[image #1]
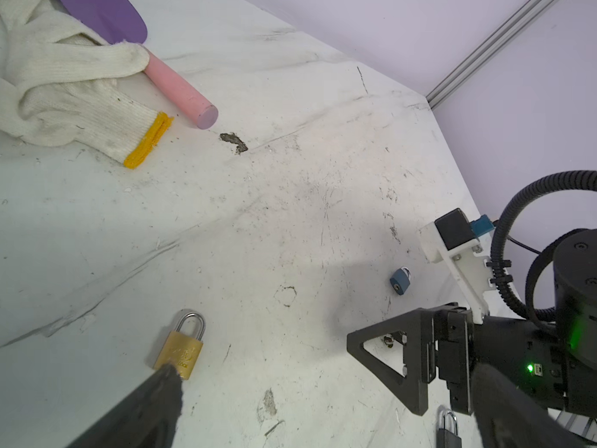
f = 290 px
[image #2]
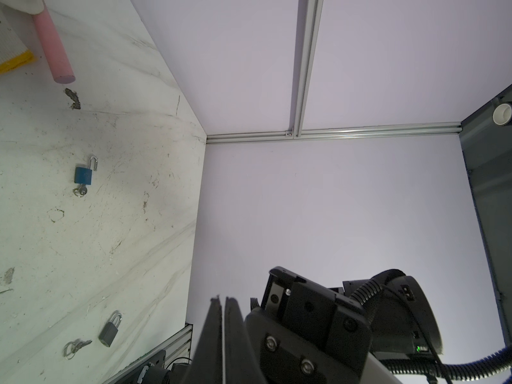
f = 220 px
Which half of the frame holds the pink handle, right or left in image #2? Left.
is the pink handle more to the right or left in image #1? Left.
